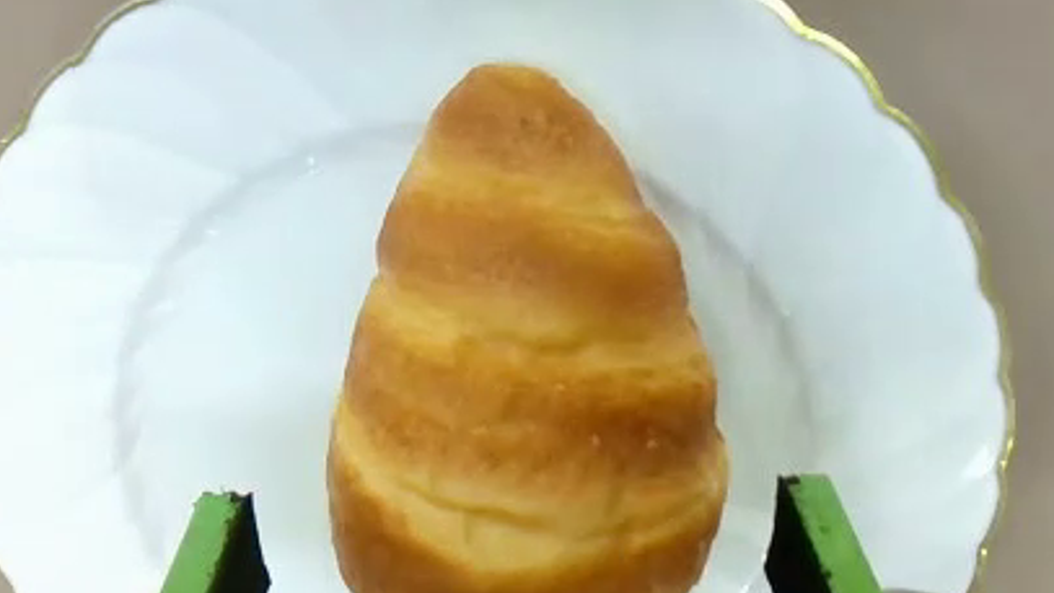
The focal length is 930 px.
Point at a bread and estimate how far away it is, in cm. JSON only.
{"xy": [529, 472], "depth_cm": 13.5}
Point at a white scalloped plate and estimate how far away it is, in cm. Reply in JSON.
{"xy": [167, 257], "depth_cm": 17.2}
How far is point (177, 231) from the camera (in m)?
0.171
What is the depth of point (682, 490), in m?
0.143
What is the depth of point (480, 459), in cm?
13.6
